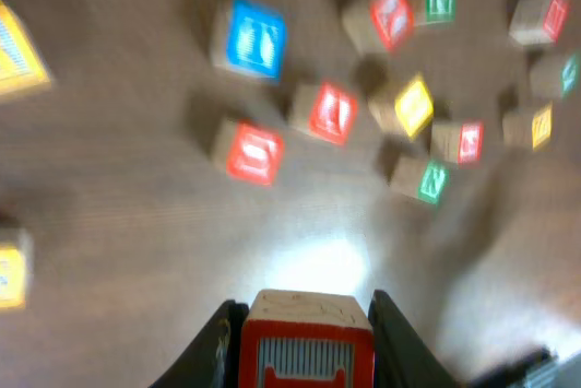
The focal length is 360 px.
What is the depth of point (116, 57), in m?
0.191
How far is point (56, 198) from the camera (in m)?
0.194
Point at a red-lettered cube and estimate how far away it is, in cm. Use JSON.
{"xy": [248, 148], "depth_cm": 20.9}
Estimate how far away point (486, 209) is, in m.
0.396
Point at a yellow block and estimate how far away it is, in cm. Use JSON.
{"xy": [413, 103], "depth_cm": 26.1}
